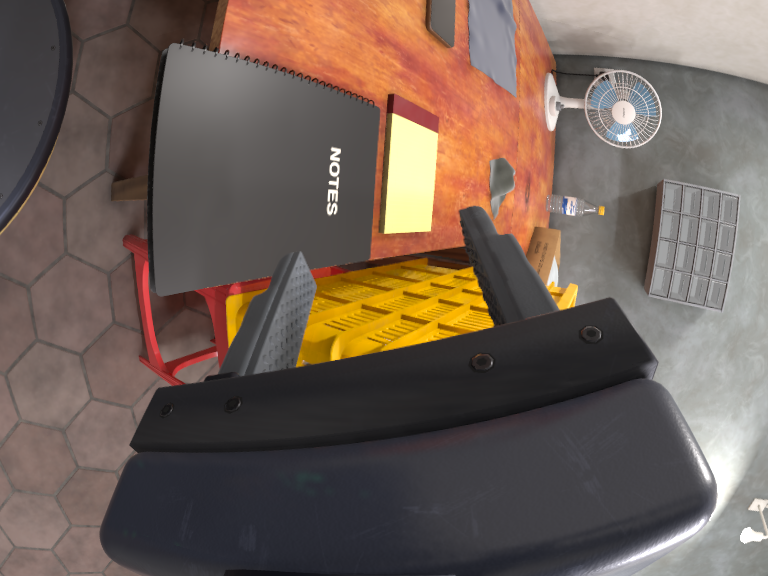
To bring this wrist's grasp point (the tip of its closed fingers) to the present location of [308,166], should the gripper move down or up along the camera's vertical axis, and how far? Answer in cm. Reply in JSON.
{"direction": "up", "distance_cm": 7.6}

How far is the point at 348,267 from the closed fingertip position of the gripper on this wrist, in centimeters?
134.8

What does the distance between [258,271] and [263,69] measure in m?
0.141

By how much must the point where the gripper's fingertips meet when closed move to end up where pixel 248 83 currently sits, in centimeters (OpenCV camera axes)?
(-8.8, -11.7, 4.5)

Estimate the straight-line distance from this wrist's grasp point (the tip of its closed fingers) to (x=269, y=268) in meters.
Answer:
0.126

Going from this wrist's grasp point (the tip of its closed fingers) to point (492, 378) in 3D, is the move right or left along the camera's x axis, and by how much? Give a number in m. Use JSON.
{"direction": "right", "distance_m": 0.018}

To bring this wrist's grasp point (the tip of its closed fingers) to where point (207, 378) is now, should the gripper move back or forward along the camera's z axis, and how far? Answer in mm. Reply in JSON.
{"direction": "back", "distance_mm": 62}

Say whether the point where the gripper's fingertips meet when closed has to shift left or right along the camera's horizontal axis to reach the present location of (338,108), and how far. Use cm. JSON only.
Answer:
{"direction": "left", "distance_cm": 3.7}

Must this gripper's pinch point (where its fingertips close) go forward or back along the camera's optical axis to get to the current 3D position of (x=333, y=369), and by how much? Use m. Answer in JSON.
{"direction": "back", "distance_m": 0.085}

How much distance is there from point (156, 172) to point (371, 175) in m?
0.201

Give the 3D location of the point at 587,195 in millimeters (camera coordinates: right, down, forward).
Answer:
(777, -353, 1209)

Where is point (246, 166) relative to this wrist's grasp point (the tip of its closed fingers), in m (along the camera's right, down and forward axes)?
(-0.089, -0.063, 0.061)

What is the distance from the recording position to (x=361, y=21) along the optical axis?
0.283 metres

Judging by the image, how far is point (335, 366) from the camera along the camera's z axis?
7.1 cm

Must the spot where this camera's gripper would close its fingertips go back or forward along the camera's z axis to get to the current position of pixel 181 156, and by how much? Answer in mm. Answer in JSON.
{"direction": "forward", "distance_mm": 22}

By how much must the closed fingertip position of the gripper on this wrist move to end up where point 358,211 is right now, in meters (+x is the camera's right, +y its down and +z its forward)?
(-0.023, -0.052, 0.167)

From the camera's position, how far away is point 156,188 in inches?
6.65

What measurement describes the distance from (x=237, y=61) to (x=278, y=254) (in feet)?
0.456

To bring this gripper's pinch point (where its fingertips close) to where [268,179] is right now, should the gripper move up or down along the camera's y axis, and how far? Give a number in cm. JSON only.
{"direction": "up", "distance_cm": 5.8}

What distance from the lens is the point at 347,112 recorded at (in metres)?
0.283
